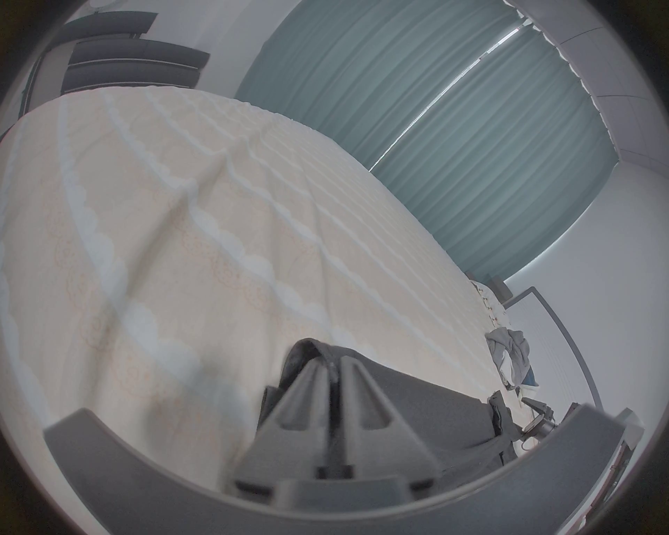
Query: whether the spot at (x=248, y=241) is farther from the viewer than the spot at (x=418, y=190)
(A) Yes (B) No
Result: B
Query: Is the spot at (x=166, y=271) at a shallower depth than the spot at (x=468, y=187)?
(A) Yes (B) No
Result: A
Query: From where this photo was taken, how far away is the spot at (x=461, y=190)?
(A) 68 centimetres (B) 122 centimetres
Result: B
Query: Are the camera and the spot at (x=439, y=135) separated by more than 200 centimetres?
(A) No (B) Yes
Result: A
Query: Camera distance of the spot at (x=409, y=124)?
(A) 111 centimetres (B) 444 centimetres (C) 176 centimetres (D) 279 centimetres
Result: A
Query: What is the direct line distance between the spot at (x=166, y=271) and the spot at (x=439, y=135)?
(A) 375 centimetres (B) 169 centimetres (C) 252 centimetres (D) 560 centimetres
Result: B
Query: Distance between the spot at (x=461, y=190) and the spot at (x=409, y=124) please
(A) 117 centimetres (B) 66 centimetres (C) 21 centimetres (D) 38 centimetres
Result: B
